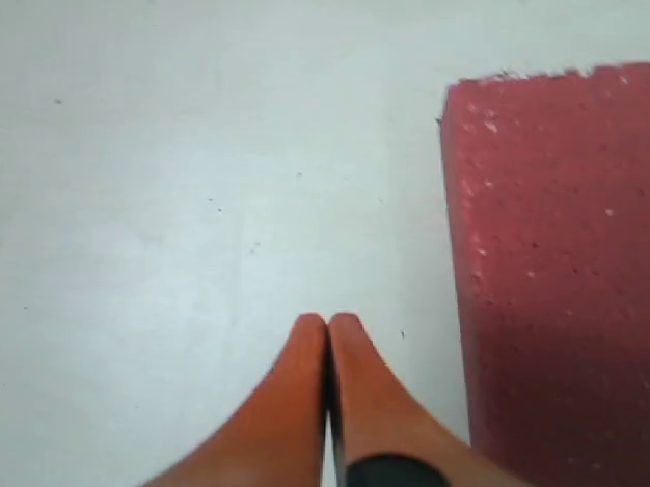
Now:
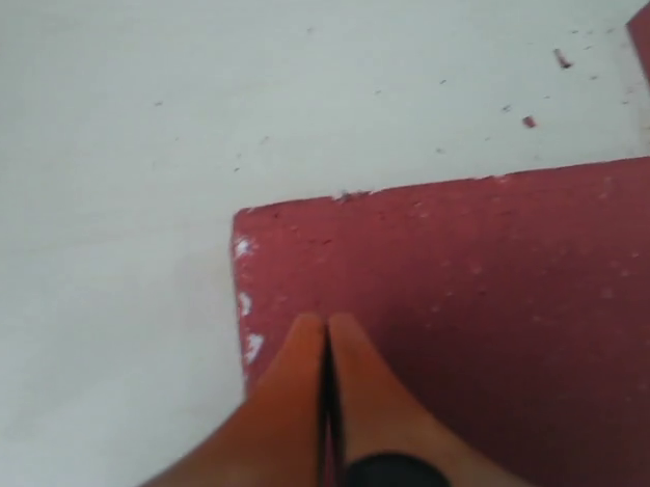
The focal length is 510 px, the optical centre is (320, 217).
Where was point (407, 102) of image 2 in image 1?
out of view
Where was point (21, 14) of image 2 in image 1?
out of view
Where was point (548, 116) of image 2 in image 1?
out of view
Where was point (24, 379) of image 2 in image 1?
[309, 37]
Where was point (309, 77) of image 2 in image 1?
out of view
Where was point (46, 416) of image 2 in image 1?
[324, 65]
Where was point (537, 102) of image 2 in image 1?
out of view
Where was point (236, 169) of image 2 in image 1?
out of view
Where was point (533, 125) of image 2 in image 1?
out of view
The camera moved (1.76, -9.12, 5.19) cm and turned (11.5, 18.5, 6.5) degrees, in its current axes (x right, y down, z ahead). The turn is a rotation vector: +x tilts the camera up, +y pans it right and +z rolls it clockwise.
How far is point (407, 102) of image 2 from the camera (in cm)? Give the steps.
In image 1: out of view, so can't triangulate
Estimated depth ≈ 26.3 cm
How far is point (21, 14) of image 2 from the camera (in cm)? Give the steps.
In image 1: out of view, so can't triangulate
Estimated depth ≈ 24.1 cm
